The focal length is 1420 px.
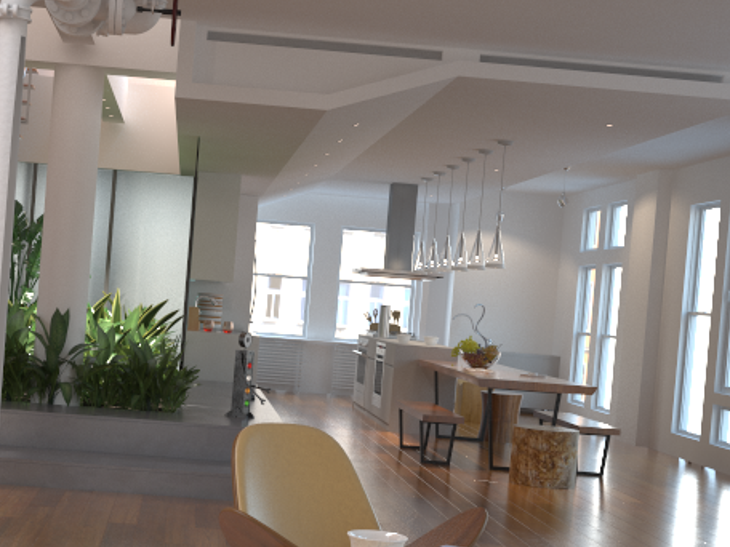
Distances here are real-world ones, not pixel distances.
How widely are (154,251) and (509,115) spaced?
4841 millimetres

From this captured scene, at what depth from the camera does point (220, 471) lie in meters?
8.09

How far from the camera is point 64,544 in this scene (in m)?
6.20

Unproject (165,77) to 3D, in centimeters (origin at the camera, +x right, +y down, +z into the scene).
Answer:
(-133, -130, 944)

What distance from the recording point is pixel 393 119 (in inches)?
396

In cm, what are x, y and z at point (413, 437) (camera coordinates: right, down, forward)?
(44, 150, 1297)

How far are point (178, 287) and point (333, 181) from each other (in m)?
3.09

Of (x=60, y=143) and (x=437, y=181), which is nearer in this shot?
(x=60, y=143)

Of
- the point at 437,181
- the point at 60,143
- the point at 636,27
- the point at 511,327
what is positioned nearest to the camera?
the point at 636,27

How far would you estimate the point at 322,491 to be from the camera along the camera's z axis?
484 centimetres

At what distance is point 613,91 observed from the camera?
8485 mm

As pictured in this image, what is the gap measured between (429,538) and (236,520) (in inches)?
31.5

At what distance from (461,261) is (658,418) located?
277 centimetres

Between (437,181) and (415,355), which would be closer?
(415,355)

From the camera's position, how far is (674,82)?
27.7 ft

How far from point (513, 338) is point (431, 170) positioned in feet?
14.8

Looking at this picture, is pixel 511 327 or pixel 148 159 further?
pixel 511 327

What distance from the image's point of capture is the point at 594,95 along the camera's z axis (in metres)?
8.65

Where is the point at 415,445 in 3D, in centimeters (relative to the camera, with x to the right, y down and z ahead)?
(43, 148, 1222)

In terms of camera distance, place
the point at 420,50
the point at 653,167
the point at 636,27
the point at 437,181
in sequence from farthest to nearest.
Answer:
the point at 437,181
the point at 653,167
the point at 420,50
the point at 636,27

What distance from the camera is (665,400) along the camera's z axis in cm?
1368

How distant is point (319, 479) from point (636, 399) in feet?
31.8

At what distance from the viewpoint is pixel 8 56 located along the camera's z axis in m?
5.13
